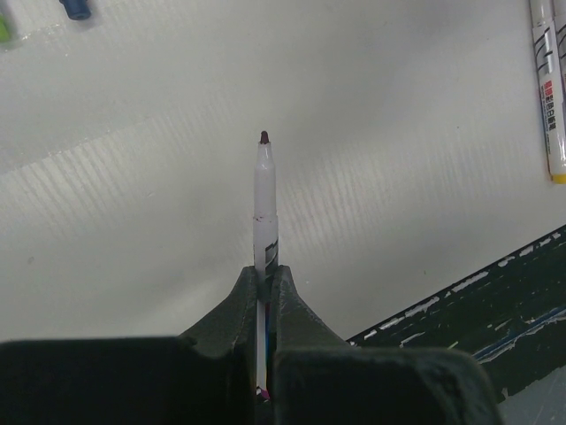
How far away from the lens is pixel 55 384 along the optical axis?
0.104ft

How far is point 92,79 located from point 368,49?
13.5 cm

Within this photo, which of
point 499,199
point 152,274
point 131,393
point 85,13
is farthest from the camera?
point 499,199

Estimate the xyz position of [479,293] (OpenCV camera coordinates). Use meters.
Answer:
(0.132, 0.053, 0.234)

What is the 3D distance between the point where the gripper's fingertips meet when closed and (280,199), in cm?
5.0

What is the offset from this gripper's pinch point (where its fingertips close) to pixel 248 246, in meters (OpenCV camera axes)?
(-0.013, -0.008, 0.039)

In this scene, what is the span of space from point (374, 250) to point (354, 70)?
102mm

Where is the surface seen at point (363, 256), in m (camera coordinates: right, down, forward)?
(0.045, 0.024, 0.206)

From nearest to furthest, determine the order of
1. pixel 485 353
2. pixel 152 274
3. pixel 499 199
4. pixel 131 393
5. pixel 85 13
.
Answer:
pixel 131 393 → pixel 85 13 → pixel 152 274 → pixel 499 199 → pixel 485 353

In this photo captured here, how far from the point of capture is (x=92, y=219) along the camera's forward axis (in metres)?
0.165

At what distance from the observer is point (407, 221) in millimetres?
209

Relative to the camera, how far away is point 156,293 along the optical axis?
0.180 m

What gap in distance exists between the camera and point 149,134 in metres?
0.162

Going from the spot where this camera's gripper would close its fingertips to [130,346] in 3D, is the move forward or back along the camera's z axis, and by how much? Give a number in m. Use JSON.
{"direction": "back", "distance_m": 0.114}

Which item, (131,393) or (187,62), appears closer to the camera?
(131,393)

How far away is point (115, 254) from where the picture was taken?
6.74 inches

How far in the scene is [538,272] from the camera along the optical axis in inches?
9.57

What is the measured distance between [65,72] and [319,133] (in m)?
0.121

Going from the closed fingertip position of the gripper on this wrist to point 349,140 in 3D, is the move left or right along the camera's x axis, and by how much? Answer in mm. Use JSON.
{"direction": "right", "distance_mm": 42}

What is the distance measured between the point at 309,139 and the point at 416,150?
6.5cm

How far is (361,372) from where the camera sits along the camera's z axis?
0.033 metres

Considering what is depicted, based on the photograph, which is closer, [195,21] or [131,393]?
[131,393]

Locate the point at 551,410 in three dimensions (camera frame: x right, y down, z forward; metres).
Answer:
(0.218, 0.161, 0.282)

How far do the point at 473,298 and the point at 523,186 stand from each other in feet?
0.269

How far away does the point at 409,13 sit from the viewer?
0.590 feet

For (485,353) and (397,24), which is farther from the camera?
(485,353)

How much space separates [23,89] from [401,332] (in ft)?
0.796
